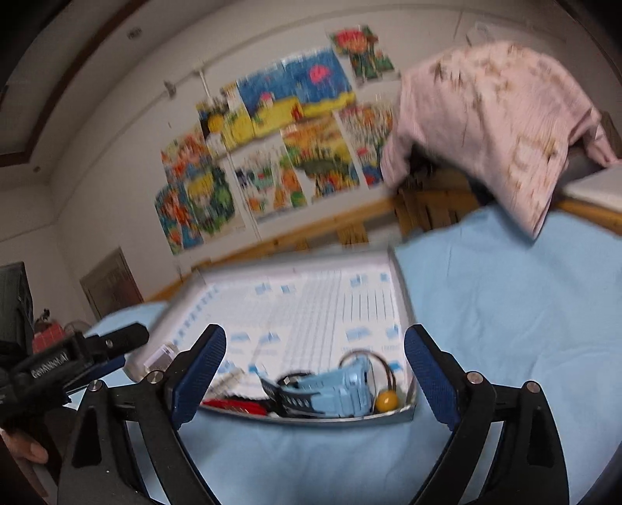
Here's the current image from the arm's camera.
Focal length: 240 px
Operator: depth check: point <423, 145> beyond point <414, 395>? True or false?
Robot: True.
Operator: depth check: point <293, 98> beyond point <219, 186>? True or false?
Robot: False.
Operator: depth check: point <452, 197> beyond point <119, 183>? True or false?
Robot: False.
Operator: What's the distance between point <335, 382> and point <414, 395>, in m? Just the number.
Robot: 0.056
Operator: How far off is point <423, 145> from point <219, 186>, in m? Just the number.
Robot: 0.962
